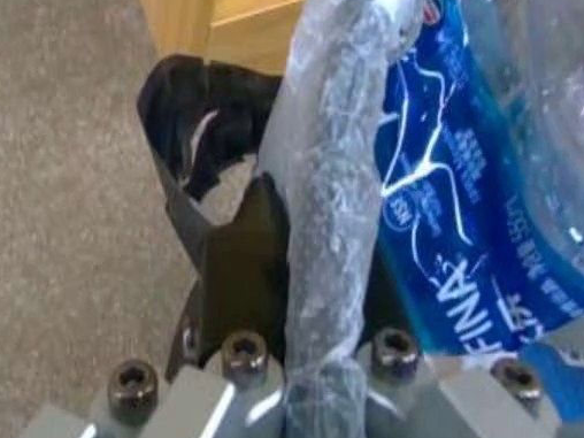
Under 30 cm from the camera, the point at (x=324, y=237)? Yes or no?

yes

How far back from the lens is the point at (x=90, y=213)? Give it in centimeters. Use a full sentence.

The distance between the lens and the point at (x=90, y=213) is 44.6 cm.

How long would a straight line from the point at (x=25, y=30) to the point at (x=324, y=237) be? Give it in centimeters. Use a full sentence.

The point at (x=25, y=30) and the point at (x=324, y=237) are 46.4 cm apart.

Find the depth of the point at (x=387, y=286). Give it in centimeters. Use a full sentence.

The camera is separated from the point at (x=387, y=286) by 11.6 cm.

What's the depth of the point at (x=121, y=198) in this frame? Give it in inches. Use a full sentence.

The point at (x=121, y=198) has a depth from the camera of 18.0 in.

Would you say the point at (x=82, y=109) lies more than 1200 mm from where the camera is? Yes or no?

no

